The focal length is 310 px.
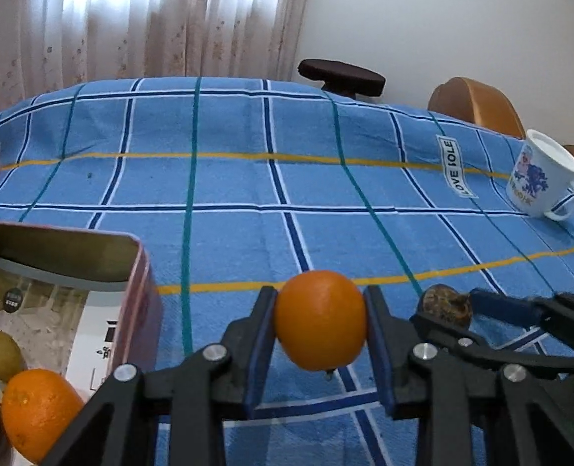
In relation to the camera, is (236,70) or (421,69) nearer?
(236,70)

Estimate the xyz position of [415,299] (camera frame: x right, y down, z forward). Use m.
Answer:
(0.087, 0.047, 0.192)

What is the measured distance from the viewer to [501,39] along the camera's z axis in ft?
5.054

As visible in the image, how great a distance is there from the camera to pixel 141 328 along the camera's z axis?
12.5 cm

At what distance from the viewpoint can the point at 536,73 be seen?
5.085 feet

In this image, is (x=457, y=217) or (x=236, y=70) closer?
(x=457, y=217)

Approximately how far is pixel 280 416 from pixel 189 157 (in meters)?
0.242

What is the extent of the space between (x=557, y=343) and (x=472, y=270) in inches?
4.08

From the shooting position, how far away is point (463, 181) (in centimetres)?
34.2

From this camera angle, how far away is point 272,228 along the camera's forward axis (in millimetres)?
227

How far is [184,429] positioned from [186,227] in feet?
0.577

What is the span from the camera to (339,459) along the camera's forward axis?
111 mm

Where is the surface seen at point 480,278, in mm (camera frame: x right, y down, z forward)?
(157, 39, 210)

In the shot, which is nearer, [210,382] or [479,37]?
[210,382]

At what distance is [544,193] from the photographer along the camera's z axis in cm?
28.6

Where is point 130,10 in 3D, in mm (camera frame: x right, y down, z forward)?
(-611, -802, 789)

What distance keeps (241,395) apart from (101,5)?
122.9cm

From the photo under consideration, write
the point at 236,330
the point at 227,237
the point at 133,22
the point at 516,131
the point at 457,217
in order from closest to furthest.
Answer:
the point at 236,330, the point at 227,237, the point at 457,217, the point at 133,22, the point at 516,131

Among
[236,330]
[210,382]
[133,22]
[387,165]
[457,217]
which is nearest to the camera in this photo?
[210,382]

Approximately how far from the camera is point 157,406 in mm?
68

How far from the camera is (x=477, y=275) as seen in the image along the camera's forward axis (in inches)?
8.38

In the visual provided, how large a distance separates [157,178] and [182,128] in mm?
68

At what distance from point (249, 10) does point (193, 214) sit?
1.787 meters
